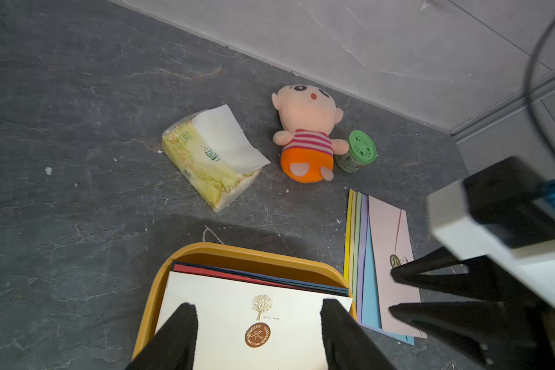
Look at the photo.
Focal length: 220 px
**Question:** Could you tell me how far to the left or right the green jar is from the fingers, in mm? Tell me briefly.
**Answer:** Around 195 millimeters right.

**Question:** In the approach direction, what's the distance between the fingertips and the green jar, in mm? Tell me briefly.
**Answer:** Something like 349 millimeters.

